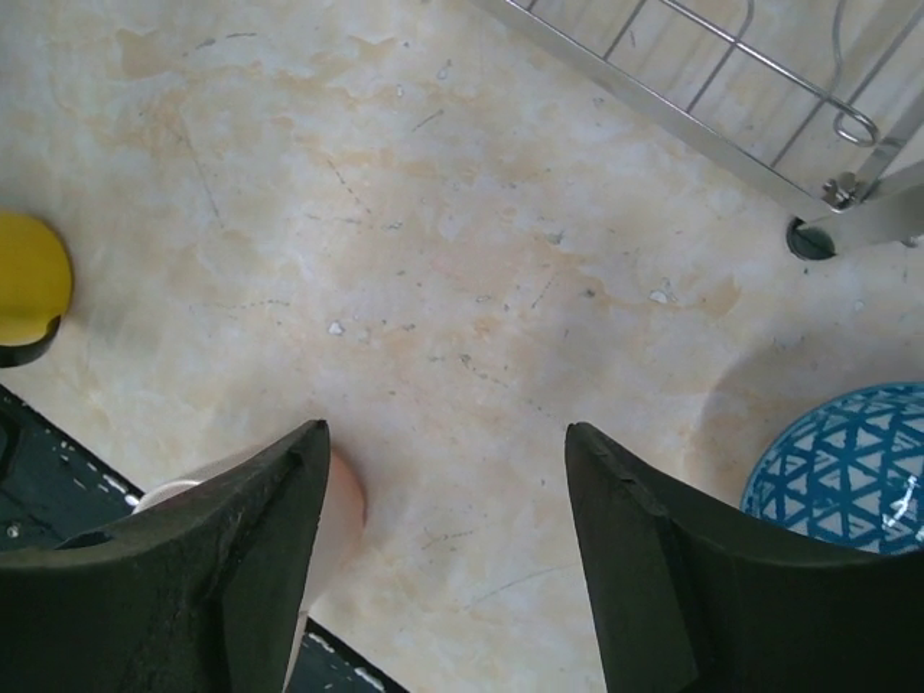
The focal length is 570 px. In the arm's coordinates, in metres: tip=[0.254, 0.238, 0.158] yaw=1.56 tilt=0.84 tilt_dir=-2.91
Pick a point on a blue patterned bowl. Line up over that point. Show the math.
Blue patterned bowl: at (845, 462)
Going straight down, the gripper lands at: (525, 373)
Error right in the picture ≈ 0.142 m
Error up in the picture ≈ -0.033 m
Picture right, in the arm's axes = (cos(yaw), sin(yaw)) = (cos(1.56), sin(1.56)) = (0.011, 1.000)
Picture up, in the arm's axes = (-sin(yaw), cos(yaw)) = (-1.000, 0.011)
Move = error right × picture right + error up × picture up = 0.142 × (0.011, 1.000) + (-0.033) × (-1.000, 0.011) = (0.035, 0.142) m
Target = tip + move = (0.254, 0.238) + (0.035, 0.142) = (0.289, 0.380) m
Distance to move = √(0.035² + 0.142²) = 0.146 m
Lined up before the move (within 0.02 m)? 0.146 ≥ 0.02, so no
